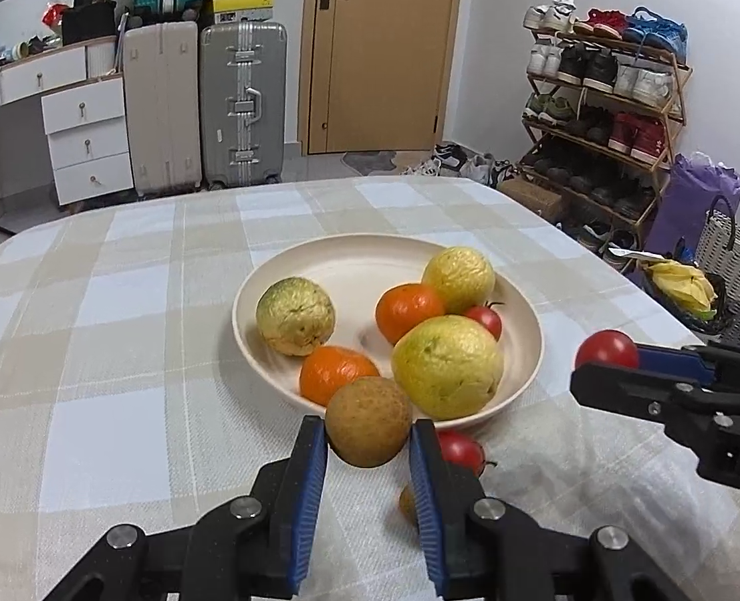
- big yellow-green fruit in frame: 1
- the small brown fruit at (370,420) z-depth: 12.5 centimeters
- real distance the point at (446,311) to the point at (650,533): 22.6 centimeters
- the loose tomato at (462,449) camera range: 20.1 centimeters
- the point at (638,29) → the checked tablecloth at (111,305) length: 195.2 centimeters
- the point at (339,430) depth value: 12.6 centimeters
